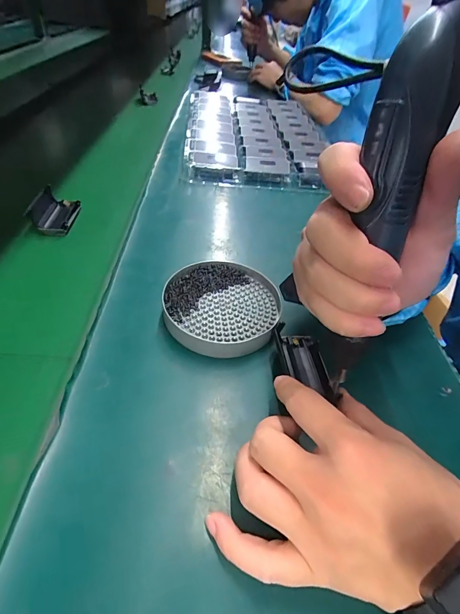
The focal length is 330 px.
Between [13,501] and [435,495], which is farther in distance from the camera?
[13,501]

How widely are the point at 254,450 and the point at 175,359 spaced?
0.118 metres

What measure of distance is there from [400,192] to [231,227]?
31.1 cm

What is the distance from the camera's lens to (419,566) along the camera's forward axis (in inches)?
6.27

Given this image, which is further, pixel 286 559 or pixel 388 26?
pixel 388 26

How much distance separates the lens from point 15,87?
0.900 meters

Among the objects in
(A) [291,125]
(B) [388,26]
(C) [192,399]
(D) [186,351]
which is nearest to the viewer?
(C) [192,399]

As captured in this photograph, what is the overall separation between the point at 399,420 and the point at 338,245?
20.0cm

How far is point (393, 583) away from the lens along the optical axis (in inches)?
6.40

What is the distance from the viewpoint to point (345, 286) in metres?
0.188

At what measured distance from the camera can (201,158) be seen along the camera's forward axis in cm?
55.0

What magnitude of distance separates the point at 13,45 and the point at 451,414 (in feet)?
5.297

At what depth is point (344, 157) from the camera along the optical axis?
0.587ft

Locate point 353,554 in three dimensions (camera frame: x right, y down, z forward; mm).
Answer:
(62, 124, 168)

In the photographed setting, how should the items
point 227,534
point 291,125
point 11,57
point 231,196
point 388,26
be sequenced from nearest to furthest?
point 227,534 < point 231,196 < point 291,125 < point 388,26 < point 11,57

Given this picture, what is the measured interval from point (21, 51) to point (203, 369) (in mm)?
1465

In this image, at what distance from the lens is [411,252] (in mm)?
195

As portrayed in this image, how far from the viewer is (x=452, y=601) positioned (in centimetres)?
12.2

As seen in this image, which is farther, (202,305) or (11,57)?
(11,57)

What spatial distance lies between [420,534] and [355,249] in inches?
5.69

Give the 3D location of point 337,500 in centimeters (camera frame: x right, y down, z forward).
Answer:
(5.5, 9.8, 17.0)

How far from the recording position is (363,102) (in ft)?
2.847

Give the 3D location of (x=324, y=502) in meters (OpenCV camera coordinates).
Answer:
(0.048, 0.100, 0.171)
